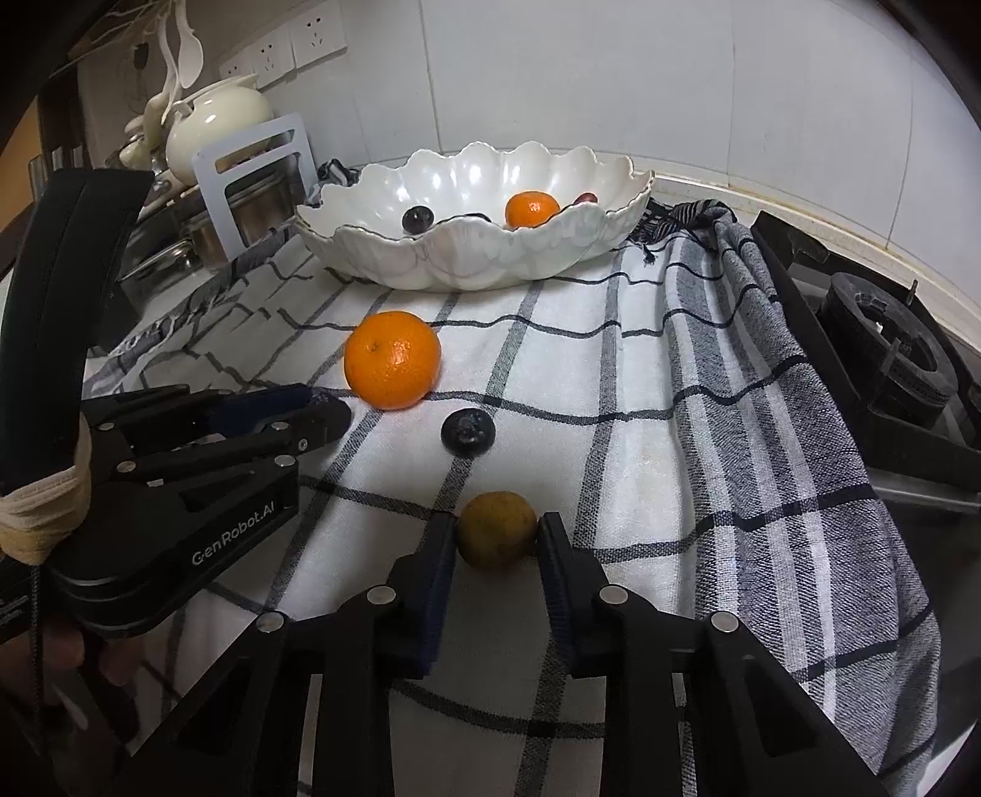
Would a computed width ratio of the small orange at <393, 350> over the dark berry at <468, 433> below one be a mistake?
yes
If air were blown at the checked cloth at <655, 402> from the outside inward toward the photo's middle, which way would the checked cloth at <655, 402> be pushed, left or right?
left
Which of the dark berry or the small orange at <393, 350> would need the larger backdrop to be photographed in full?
the small orange
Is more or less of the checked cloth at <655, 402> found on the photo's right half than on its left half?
more
